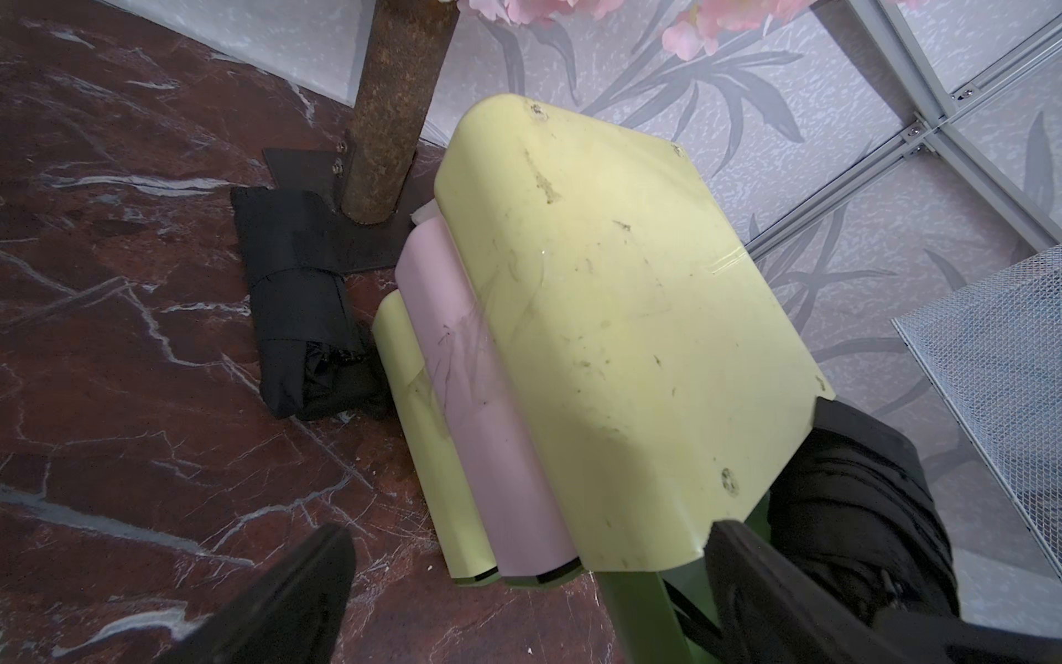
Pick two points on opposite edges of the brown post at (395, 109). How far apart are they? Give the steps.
Real size ≈ 5.4 cm
Edge pixels: (356, 100), (425, 117)
Size in the image = √((425 - 356)² + (117 - 100)²) = 71 px
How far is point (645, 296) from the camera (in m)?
0.16
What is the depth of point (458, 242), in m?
0.19
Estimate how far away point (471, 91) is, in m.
0.49
